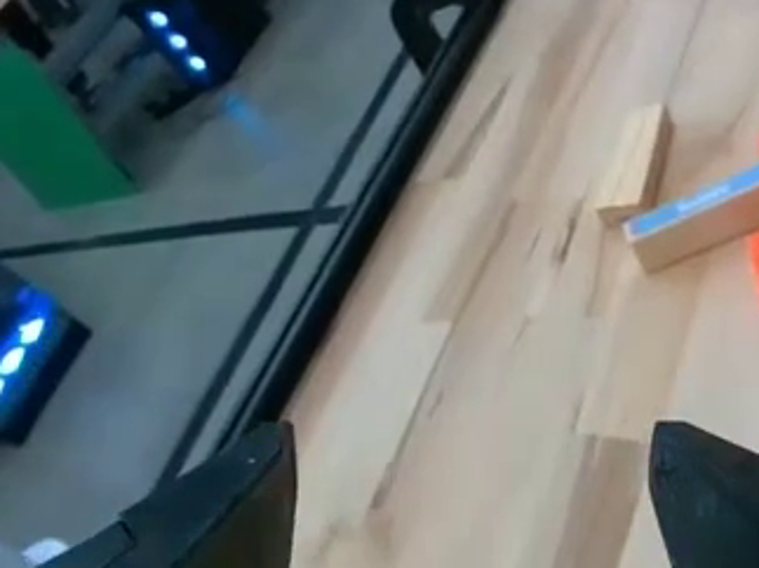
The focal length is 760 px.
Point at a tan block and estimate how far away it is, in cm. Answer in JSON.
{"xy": [731, 207], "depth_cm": 34.1}
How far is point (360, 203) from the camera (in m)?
0.519
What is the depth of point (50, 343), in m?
2.519
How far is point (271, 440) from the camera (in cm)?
9.7
